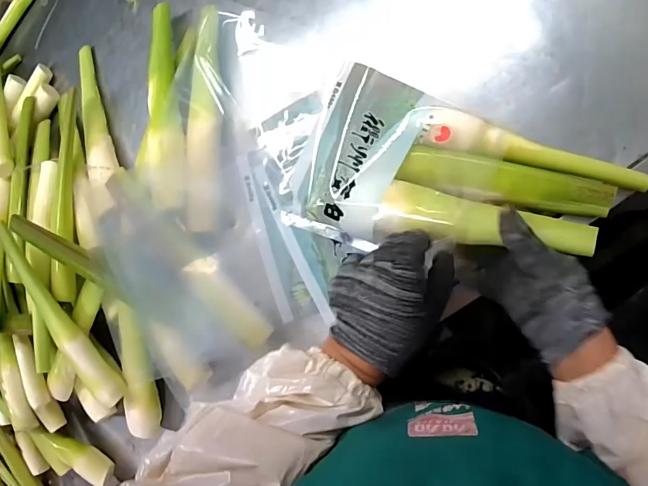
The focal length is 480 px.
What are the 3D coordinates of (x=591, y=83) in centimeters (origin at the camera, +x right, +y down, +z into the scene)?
(25.3, -15.9, 39.0)

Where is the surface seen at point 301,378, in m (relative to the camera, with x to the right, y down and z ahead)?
(-0.021, 0.099, 0.345)

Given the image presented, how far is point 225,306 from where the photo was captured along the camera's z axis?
1.556ft

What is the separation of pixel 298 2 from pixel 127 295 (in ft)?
1.16

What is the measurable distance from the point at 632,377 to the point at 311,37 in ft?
1.44

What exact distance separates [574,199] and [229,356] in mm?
367

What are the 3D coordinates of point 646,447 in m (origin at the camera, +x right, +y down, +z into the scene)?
(0.215, 0.153, 0.258)

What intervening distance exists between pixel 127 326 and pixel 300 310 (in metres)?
0.20

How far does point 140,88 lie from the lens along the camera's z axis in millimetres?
535

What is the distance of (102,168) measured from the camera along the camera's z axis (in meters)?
0.51

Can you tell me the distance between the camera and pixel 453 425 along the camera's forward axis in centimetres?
26.9

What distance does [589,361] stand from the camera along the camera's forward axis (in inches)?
11.68

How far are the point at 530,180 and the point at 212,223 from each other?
1.017 ft

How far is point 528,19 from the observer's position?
404 mm

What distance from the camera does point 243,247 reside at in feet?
1.59

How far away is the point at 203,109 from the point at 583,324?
411mm

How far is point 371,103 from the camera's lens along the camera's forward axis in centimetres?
40.1

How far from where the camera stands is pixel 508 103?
42.0cm
